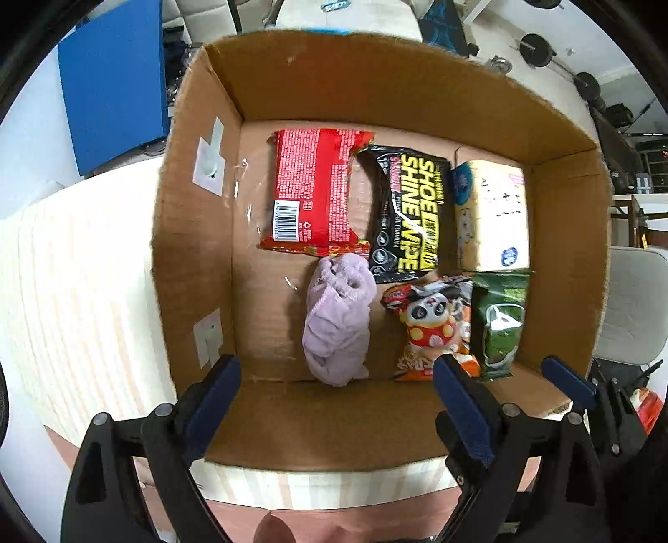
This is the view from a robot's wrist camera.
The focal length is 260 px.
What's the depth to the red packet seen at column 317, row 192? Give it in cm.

Approximately 16.7 cm

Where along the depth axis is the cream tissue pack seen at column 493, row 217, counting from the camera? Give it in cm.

Approximately 17.1 cm

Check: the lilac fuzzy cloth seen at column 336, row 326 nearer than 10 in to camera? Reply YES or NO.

YES

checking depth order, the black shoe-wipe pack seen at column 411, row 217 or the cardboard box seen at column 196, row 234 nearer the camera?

The cardboard box

